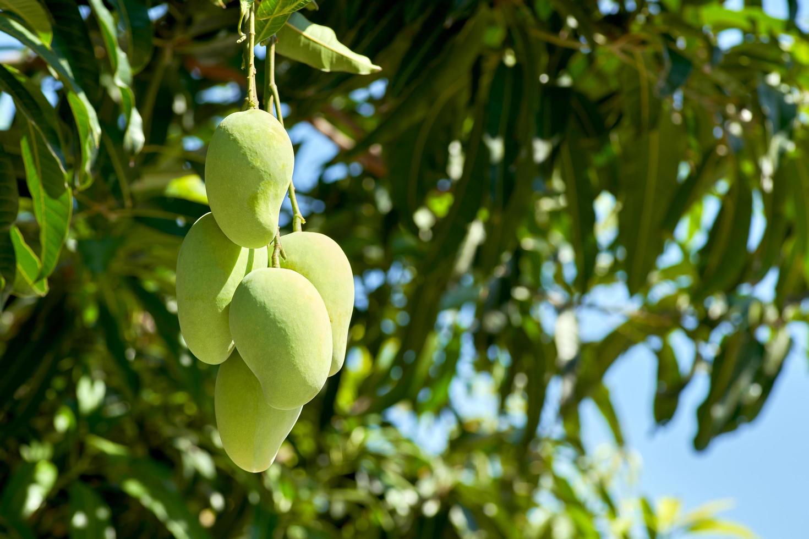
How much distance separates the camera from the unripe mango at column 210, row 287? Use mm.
1069 mm.

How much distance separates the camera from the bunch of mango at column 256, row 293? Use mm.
1028 mm.

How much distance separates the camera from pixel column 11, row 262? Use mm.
1507 mm.

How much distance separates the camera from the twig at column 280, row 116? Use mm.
1124 mm.

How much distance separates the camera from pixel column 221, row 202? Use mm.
1042 mm.

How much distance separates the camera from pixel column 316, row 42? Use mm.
1279 mm.

